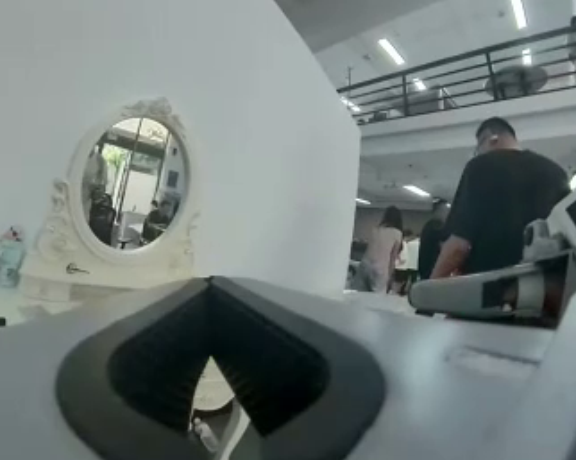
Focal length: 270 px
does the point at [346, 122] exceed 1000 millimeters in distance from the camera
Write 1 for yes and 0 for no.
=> 1
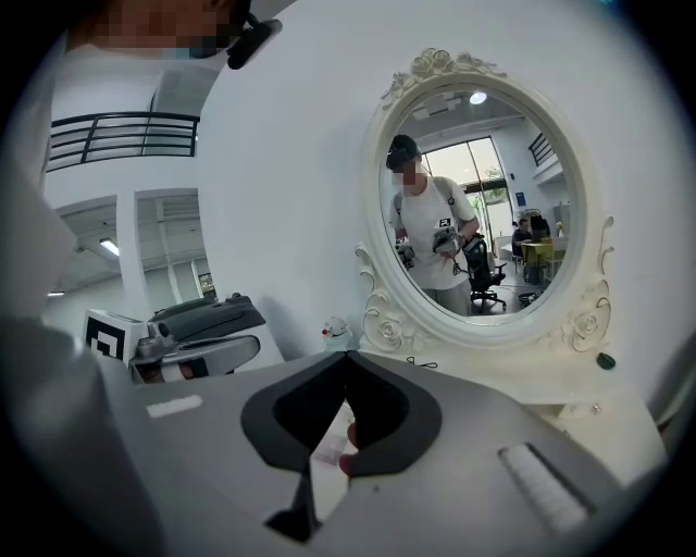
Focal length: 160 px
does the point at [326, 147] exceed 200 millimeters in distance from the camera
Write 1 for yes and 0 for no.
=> 1
